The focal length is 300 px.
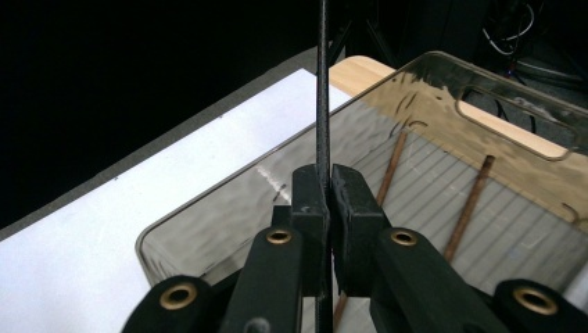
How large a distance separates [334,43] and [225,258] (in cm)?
123.5

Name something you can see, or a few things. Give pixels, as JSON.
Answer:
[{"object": "thin black chopstick", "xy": [322, 83]}]

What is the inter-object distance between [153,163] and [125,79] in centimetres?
28.4

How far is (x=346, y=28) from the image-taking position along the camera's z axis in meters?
1.23

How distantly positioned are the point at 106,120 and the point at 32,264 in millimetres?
316

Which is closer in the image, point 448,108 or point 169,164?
point 448,108

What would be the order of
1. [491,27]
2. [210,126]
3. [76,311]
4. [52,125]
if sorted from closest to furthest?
[76,311], [210,126], [52,125], [491,27]

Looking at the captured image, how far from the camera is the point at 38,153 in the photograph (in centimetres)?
44.5

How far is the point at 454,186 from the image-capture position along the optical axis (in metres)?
0.25

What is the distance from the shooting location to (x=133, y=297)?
224mm

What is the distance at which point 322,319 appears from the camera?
0.08 meters

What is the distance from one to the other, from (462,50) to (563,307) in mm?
1250

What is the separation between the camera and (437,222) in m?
0.23

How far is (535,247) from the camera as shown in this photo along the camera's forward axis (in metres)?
0.21

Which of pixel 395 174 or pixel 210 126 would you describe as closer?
pixel 395 174

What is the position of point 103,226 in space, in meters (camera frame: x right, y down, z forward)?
(-0.170, 0.054, 0.268)

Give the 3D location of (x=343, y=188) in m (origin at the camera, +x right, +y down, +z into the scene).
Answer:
(0.014, 0.006, 0.086)

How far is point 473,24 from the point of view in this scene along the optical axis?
100.6cm
